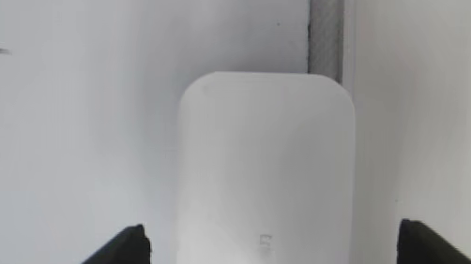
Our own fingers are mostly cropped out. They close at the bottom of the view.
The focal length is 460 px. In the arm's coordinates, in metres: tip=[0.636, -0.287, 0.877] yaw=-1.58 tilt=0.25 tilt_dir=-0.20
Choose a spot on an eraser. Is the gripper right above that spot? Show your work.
Eraser: at (266, 196)
Where the gripper would land: (264, 208)
Offset right in the image ≈ 0.001 m
Offset up in the image ≈ 0.004 m
Image right, in the arm's axes = (cos(yaw), sin(yaw)) = (cos(-1.58), sin(-1.58)) = (-0.009, -1.000)
Image up, in the arm's axes = (-sin(yaw), cos(yaw)) = (1.000, -0.009)
Move = offset right × image right + offset up × image up = 0.001 × (-0.009, -1.000) + 0.004 × (1.000, -0.009) = (0.004, -0.001) m
New position = tip + move = (0.636, -0.287) + (0.004, -0.001) = (0.640, -0.288) m
Distance to move = √(0.004² + (-0.001)²) = 0.004 m
Lined up (within 0.02 m)? 0.004 < 0.02, so yes
